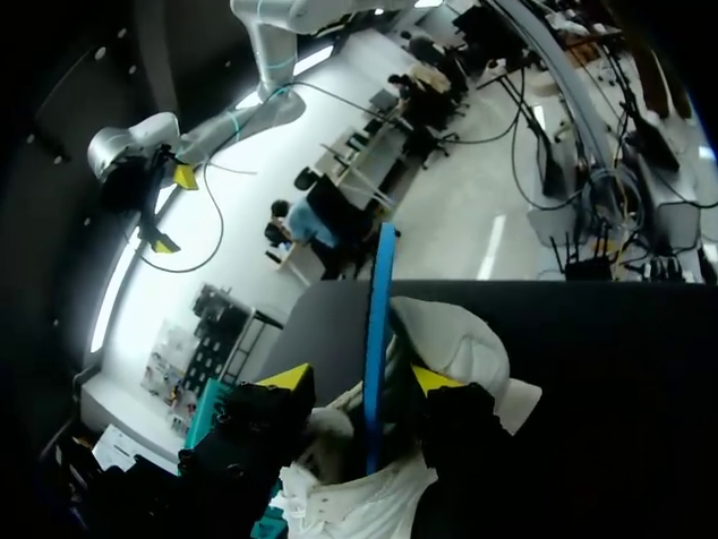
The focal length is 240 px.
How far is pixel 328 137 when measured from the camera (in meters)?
3.270

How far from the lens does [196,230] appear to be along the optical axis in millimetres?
2511

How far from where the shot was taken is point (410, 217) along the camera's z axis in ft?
7.784

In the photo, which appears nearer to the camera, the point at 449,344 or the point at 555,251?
the point at 449,344

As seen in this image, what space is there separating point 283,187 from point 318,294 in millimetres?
2763

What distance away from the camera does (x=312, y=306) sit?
2.178 feet

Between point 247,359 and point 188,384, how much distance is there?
0.896 m

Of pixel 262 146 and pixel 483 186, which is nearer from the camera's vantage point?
pixel 483 186

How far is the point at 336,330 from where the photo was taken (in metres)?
0.443

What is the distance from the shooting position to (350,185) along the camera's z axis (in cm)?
316.4

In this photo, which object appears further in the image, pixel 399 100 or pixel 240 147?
pixel 399 100

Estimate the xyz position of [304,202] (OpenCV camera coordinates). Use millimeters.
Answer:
(-496, -611, 2069)

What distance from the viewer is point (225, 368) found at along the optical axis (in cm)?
210.6

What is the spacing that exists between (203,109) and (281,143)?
4.314 ft

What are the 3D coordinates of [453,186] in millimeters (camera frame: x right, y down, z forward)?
(885, -786, 2031)

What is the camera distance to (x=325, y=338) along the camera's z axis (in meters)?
0.466

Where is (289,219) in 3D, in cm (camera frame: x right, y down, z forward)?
(-65.1, -47.4, 214.3)

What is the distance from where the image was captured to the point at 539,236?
0.771 meters

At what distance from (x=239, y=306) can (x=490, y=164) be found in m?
2.854

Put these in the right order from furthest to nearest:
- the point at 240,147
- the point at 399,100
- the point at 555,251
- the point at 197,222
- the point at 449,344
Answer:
the point at 399,100 > the point at 240,147 > the point at 197,222 > the point at 555,251 > the point at 449,344

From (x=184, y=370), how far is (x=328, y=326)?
108.07 inches

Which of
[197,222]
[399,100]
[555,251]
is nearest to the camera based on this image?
[555,251]

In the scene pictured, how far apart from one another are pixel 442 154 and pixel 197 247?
3.314 meters
